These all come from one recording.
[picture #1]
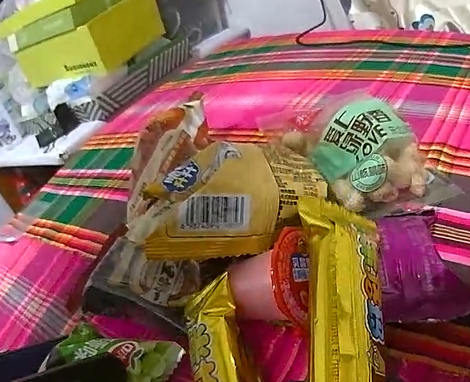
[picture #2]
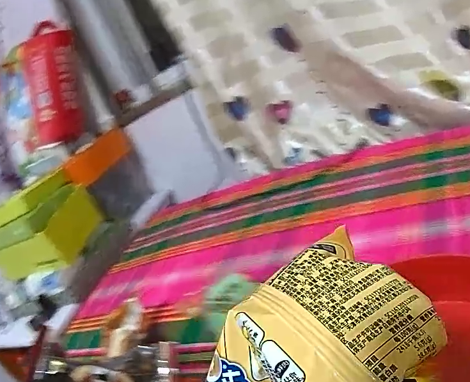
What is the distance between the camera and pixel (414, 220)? 38.7cm
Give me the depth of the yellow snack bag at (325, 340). 10.2cm
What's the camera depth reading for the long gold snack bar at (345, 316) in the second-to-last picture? 11.0cm
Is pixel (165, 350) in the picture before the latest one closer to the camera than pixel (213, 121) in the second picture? yes
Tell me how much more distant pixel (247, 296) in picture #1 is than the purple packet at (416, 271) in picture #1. 2.4cm
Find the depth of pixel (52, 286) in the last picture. 70.6cm
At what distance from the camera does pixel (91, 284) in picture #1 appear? 20.2cm
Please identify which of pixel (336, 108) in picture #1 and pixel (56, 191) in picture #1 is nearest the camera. pixel (336, 108) in picture #1
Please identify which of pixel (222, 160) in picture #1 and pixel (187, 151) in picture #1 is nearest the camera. pixel (222, 160) in picture #1
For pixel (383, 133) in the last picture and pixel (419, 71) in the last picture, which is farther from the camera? pixel (383, 133) in the last picture
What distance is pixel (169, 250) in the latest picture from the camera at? 64.9cm
